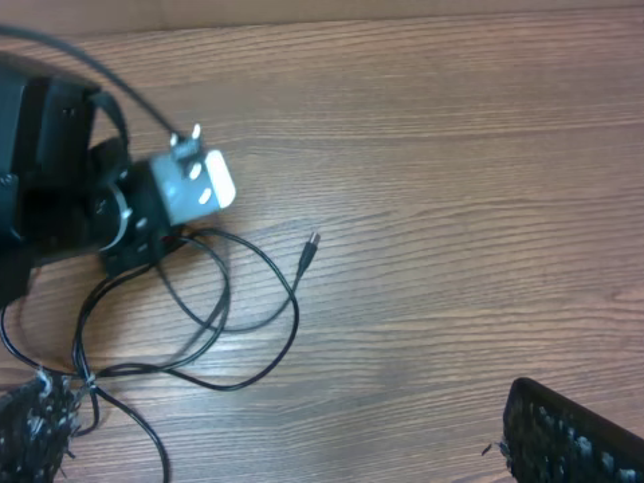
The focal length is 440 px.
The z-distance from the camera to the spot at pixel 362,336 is 18 in.
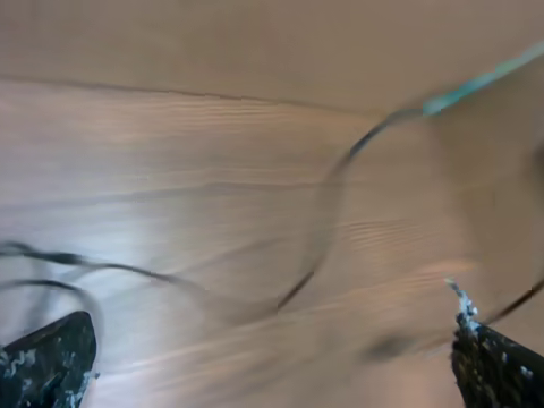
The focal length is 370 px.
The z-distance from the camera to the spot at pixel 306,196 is 26 in.
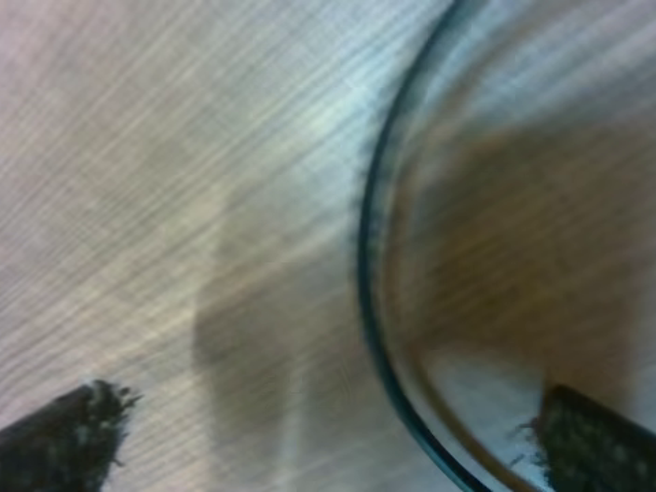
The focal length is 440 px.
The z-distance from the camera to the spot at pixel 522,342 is 4 in.
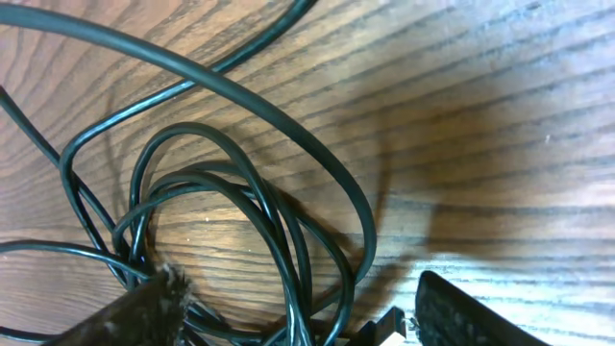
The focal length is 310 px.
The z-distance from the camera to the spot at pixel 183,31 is 5 in.
